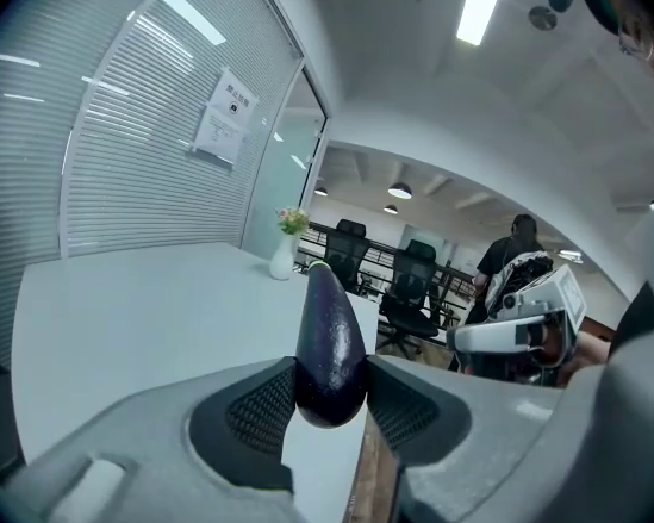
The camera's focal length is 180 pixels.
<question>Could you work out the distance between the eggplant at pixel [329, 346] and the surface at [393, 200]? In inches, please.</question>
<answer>approx. 163.8 inches</answer>
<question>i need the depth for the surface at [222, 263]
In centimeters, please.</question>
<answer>approx. 75.9 centimeters</answer>
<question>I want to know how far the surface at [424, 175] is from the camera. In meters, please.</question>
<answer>approx. 3.058 meters</answer>
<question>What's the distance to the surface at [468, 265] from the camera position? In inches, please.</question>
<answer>approx. 134.6 inches</answer>
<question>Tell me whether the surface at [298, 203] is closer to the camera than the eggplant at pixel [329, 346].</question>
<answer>no</answer>
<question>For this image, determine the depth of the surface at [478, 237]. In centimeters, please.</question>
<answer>approx. 330.0 centimeters</answer>
